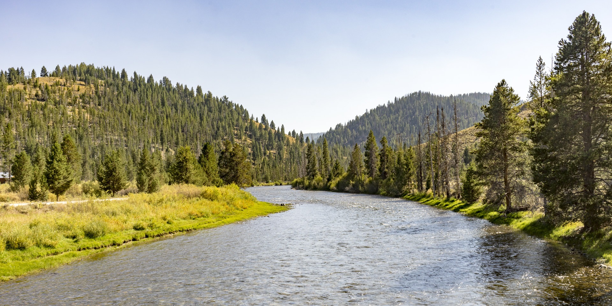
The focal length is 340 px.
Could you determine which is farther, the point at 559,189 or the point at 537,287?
the point at 559,189

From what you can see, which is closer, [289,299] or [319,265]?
[289,299]

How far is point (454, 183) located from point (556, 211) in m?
51.3

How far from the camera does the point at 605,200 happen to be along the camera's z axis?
20125 mm

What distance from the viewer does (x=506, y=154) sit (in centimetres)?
3472

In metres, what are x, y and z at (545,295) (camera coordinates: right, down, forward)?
(9.76, 5.82, 13.78)

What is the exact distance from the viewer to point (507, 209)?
34938mm

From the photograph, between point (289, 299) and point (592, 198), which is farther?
point (592, 198)

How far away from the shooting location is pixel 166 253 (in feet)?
76.7

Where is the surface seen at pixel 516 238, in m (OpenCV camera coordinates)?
(16.10, 6.58, 25.92)

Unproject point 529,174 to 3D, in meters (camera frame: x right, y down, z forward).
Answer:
(21.27, 2.04, 32.16)

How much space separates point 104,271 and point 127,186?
53.0m

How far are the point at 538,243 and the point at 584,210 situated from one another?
12.9ft

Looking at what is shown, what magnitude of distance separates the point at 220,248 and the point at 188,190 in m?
25.0

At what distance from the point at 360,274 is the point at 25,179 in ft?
224

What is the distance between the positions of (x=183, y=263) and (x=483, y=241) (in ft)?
70.1

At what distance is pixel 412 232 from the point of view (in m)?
30.2

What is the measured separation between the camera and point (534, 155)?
25500 mm

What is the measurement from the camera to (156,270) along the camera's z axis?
19.0m

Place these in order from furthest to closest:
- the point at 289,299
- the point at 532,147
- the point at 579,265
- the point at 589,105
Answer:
the point at 532,147
the point at 589,105
the point at 579,265
the point at 289,299

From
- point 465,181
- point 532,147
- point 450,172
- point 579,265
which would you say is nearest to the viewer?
point 579,265

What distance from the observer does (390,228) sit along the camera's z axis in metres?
32.2

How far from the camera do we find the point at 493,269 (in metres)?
18.0
